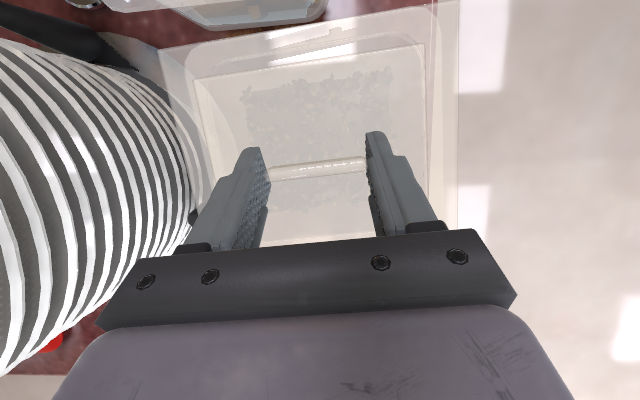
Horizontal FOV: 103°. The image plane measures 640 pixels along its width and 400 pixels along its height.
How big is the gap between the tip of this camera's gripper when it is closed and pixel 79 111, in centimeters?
15.3

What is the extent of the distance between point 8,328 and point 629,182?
1737mm

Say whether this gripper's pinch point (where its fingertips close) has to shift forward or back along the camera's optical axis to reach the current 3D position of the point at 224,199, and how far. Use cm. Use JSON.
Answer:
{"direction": "back", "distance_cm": 4.4}

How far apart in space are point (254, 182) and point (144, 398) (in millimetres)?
89

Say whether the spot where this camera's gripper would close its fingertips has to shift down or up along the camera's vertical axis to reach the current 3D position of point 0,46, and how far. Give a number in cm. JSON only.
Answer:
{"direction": "up", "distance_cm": 6.9}

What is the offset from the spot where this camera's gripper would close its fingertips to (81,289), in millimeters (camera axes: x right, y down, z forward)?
(-150, 81, 11)

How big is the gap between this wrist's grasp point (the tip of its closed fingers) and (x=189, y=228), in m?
0.206

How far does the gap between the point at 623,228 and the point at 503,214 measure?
0.516 meters

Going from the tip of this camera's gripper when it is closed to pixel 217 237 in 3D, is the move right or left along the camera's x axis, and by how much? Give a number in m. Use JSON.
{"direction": "left", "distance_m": 0.034}

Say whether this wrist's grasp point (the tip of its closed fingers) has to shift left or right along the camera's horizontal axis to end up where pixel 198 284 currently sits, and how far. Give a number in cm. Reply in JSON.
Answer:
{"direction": "left", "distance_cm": 2.8}

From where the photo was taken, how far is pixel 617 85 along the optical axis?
98.3 centimetres

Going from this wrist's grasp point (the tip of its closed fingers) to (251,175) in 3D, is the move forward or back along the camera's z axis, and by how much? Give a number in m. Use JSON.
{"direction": "back", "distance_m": 0.029}

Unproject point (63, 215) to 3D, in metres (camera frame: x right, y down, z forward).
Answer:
(-0.138, 0.008, 0.136)

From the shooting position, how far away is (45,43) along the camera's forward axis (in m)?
0.229

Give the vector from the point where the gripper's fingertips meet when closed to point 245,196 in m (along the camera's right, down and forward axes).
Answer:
(-0.030, 0.022, -0.041)

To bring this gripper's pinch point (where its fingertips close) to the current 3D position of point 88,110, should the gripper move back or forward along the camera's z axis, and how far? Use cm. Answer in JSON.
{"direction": "forward", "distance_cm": 2.1}

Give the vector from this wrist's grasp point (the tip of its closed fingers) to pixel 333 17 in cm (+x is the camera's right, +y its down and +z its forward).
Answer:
(1.6, -15.6, 9.9)

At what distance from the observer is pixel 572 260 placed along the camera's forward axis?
116.7 centimetres

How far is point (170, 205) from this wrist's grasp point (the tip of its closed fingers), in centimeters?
15.5

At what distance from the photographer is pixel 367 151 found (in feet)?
0.437
